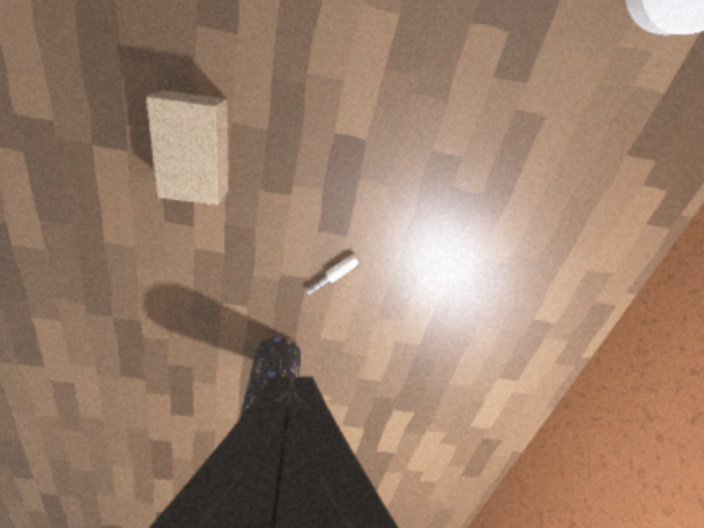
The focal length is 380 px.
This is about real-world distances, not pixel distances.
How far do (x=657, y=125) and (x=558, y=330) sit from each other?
229 mm

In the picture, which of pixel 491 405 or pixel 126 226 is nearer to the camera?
pixel 126 226

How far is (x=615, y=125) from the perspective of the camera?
0.33m

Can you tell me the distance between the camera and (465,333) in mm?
441

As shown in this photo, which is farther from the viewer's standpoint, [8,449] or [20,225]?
[8,449]

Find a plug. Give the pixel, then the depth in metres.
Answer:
(335, 273), 0.376 metres

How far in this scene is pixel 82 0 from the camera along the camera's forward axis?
259mm

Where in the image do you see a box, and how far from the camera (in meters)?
[189,147], 0.282 meters

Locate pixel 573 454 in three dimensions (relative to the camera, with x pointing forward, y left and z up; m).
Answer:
(0.700, -0.398, -0.343)

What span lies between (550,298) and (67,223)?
0.50 meters

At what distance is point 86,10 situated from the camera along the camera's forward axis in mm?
262

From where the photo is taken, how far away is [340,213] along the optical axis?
1.165 ft

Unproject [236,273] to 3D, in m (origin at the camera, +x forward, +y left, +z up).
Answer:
(0.384, 0.120, -0.010)

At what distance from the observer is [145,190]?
0.33 metres

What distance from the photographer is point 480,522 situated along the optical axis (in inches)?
37.27

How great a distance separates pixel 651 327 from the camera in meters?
0.59

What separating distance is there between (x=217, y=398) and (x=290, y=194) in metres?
0.30

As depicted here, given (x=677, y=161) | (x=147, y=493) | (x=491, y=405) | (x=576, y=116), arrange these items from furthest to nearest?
(x=147, y=493)
(x=491, y=405)
(x=677, y=161)
(x=576, y=116)

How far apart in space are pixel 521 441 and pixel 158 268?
0.53m
